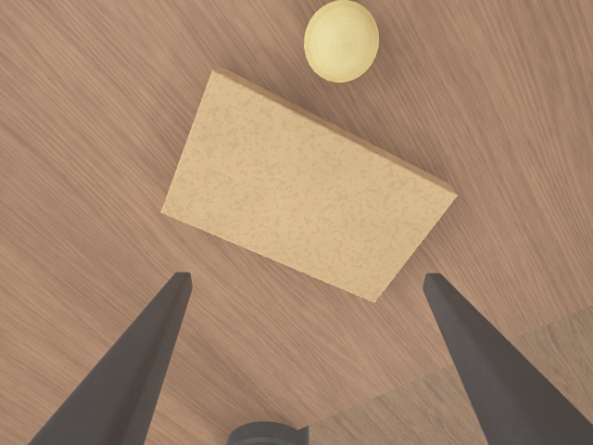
Query: More than 17 cm between the camera and point 164,280? True or false?
Result: True.
Query: Does the gap between the lens and the ball located at 341,41 exceed 10 cm? True or false?
Result: True.
Query: Distance of the box located at 301,189 from the lens?
Result: Approx. 24.6 cm.
Query: Check: point 175,246 nearer than 20 cm to camera? True or false?
Result: False.
Query: depth from camera for point 170,247
Result: Approx. 29.5 cm.
Query: Please report the distance between the lens and point 158,416.
Result: Approx. 39.5 cm.
Query: Checking: how far is point 409,38 from my camera right now?
Result: Approx. 22.1 cm.
Query: Pick the nearer of point 586,384 and point 25,265.
Result: Point 25,265.
